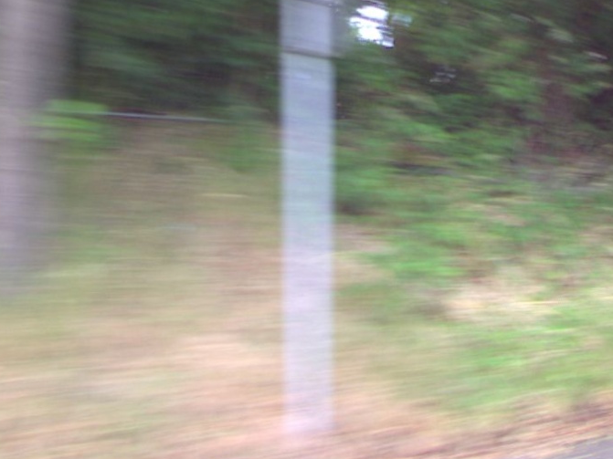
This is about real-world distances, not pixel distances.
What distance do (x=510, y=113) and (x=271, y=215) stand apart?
6323 mm

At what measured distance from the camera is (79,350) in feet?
16.4

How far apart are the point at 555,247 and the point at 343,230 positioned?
2.66m

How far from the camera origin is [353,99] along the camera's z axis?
32.7 ft

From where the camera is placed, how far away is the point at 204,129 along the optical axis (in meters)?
8.47

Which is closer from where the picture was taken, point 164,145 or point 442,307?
point 442,307

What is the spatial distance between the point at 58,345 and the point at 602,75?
8.74 metres

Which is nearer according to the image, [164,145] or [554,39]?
[164,145]

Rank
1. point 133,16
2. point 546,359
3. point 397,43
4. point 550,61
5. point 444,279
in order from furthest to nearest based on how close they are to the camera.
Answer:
point 550,61, point 397,43, point 133,16, point 444,279, point 546,359

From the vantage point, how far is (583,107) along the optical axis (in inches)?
472

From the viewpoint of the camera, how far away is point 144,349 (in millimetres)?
5280

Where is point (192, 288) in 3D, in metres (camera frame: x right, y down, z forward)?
(-0.71, 0.36, 5.74)

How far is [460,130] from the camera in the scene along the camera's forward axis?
33.2 ft

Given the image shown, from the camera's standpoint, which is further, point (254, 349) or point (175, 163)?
point (175, 163)

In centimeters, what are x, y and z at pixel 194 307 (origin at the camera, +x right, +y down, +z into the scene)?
(-69, 46, 567)

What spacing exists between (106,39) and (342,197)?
2.52 m

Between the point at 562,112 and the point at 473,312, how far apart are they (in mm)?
5329

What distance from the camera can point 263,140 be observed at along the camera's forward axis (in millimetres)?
8069

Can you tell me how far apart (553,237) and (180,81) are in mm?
4187

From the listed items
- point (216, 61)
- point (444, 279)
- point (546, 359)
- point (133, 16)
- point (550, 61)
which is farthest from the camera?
point (550, 61)

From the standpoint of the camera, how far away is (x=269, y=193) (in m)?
7.23

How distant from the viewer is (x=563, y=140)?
11.5 m

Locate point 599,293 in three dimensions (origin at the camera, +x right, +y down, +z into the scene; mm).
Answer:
(2445, 514, 7441)
